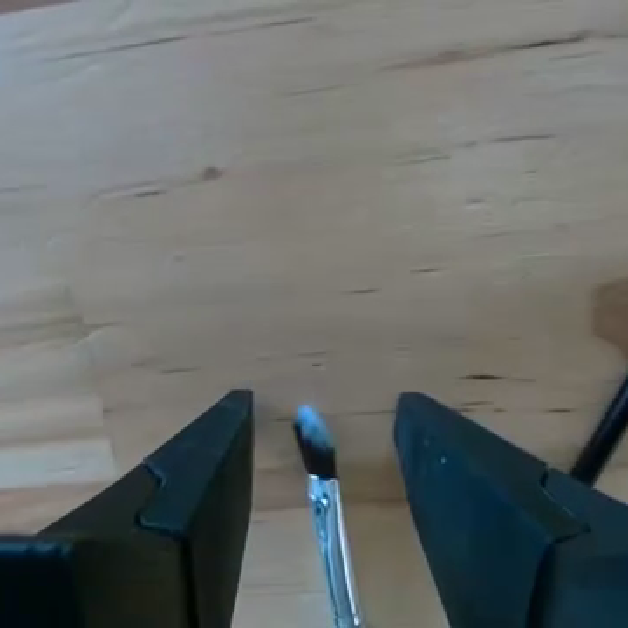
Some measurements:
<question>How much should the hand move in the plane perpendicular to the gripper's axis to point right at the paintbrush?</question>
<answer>0.1 inches left and 0.1 inches down</answer>
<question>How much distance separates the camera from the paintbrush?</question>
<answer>4.2 inches</answer>
